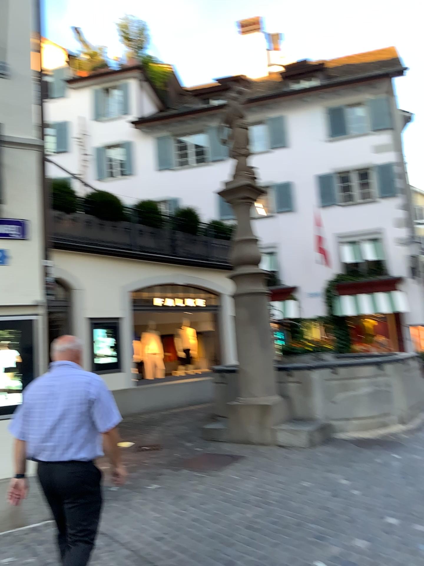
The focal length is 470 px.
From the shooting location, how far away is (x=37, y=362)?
185 inches

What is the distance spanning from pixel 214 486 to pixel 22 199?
11.3 feet

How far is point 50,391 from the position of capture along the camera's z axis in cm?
274

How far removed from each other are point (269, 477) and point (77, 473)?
268 centimetres

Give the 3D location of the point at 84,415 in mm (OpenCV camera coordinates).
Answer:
(-754, 822, 2779)

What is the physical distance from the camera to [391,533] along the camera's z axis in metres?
3.54

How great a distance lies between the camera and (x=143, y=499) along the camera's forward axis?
4.44 metres

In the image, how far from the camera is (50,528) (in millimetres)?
4023

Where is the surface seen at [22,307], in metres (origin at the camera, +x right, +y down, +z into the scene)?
(-1.84, 0.30, 4.56)

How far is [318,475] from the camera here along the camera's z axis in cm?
477

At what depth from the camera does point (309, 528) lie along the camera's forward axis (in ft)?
12.0

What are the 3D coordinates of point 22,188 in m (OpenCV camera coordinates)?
(-1.90, -0.90, 4.72)

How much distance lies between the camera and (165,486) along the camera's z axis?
4715mm

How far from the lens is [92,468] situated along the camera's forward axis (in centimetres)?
279
